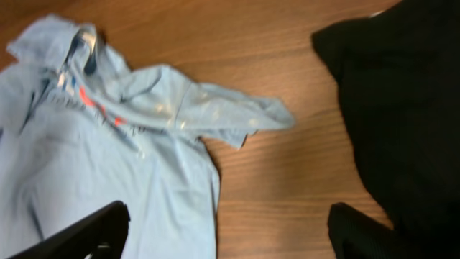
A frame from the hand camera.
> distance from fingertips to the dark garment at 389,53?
29.8 centimetres
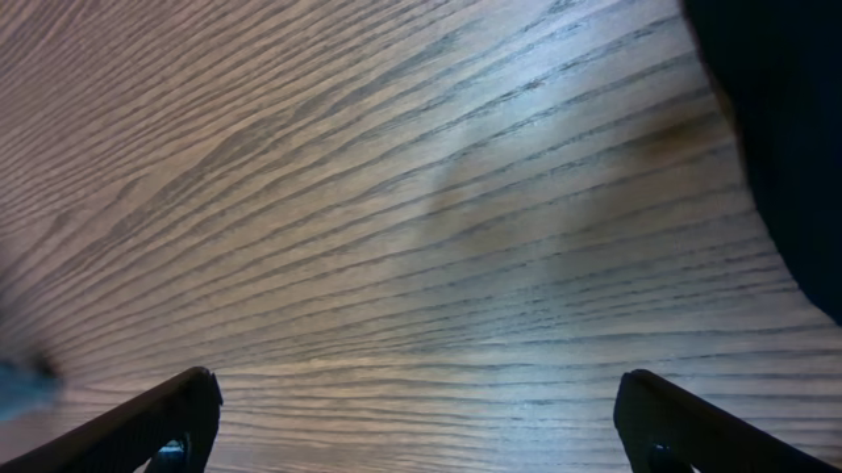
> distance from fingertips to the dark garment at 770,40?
12.6 centimetres
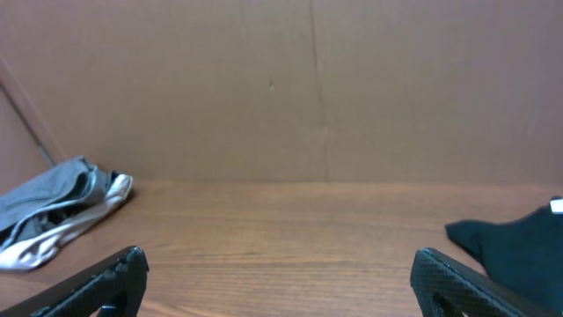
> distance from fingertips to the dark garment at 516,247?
44.1 centimetres
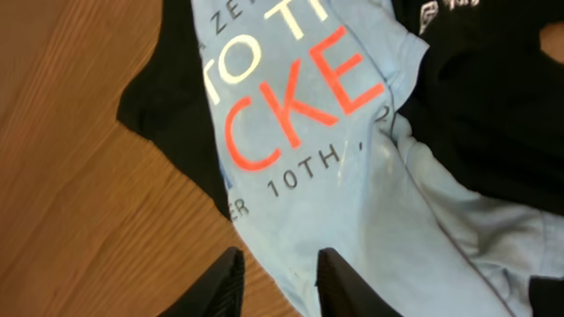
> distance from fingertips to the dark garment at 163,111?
23.8 centimetres
